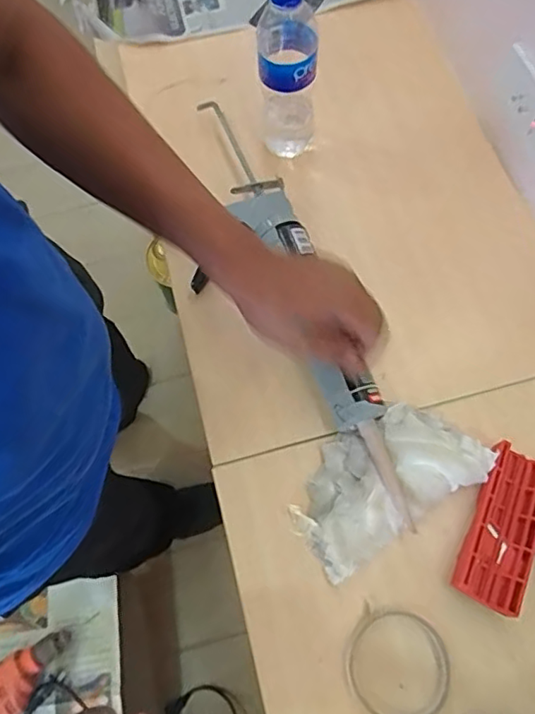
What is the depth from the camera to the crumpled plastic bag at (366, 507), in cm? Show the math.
Edge pixels: (322, 569), (490, 449)
Actual size across the line of sight ≈ 19.4 cm
Size in pixels = √((490 - 322)² + (569 - 449)²) = 206 px
Focal length ≈ 560 px
Distance from the camera = focal length × actual size / size in pixels = 560 × 19.4 / 206 = 52.7 cm
